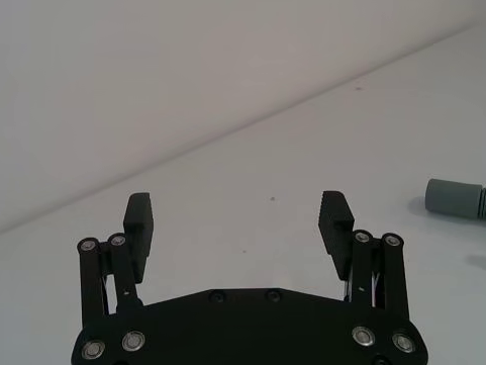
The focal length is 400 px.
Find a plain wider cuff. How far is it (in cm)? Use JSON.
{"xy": [455, 196], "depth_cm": 34.7}
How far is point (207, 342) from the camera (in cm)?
9.6
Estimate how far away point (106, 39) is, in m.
0.423
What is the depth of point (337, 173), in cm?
46.8
